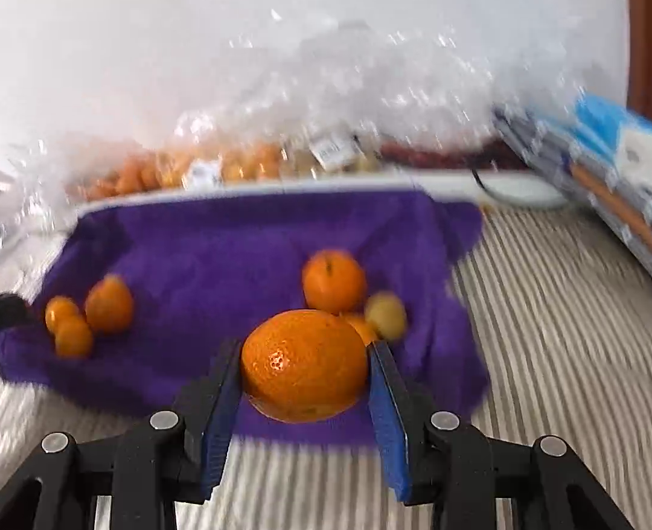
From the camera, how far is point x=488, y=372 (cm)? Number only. 20.4
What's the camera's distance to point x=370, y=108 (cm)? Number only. 38.7
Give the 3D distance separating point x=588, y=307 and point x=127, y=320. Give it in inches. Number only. 14.0
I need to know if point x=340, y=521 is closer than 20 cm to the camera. Yes
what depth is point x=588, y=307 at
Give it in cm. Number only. 23.0
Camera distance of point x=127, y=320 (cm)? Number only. 25.8
